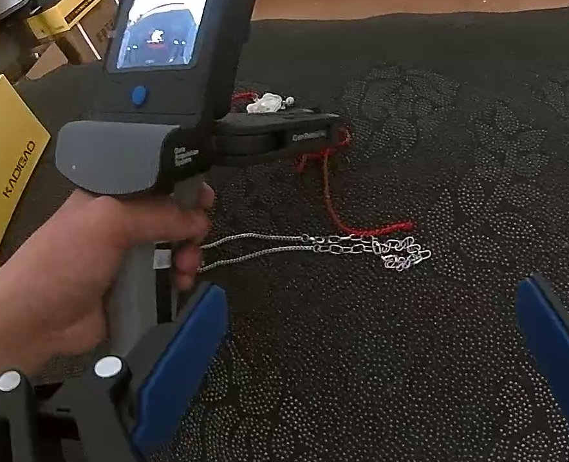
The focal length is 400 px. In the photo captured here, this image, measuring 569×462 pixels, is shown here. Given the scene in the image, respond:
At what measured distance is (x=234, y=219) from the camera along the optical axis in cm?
27.7

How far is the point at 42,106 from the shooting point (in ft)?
1.660

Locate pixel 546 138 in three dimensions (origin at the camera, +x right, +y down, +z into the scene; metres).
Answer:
(0.182, -0.063, 0.228)

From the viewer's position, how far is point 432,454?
6.51 inches

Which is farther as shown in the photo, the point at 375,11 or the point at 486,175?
the point at 375,11

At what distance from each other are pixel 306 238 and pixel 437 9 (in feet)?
3.848

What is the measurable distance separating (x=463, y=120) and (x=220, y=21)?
18.7 centimetres

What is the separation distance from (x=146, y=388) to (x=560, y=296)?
8.11 inches

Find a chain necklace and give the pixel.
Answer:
[320, 247]

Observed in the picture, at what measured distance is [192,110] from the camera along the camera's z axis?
17.0 cm

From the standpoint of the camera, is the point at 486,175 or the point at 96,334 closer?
the point at 96,334

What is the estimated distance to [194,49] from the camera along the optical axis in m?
0.172

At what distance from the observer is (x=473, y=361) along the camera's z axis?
18.1cm

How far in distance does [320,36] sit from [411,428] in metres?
0.352

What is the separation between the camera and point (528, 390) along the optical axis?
162 millimetres

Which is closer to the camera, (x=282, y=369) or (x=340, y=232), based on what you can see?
(x=282, y=369)

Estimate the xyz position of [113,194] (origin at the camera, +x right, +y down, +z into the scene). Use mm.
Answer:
(-76, -13, 163)

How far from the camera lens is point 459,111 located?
0.863 ft
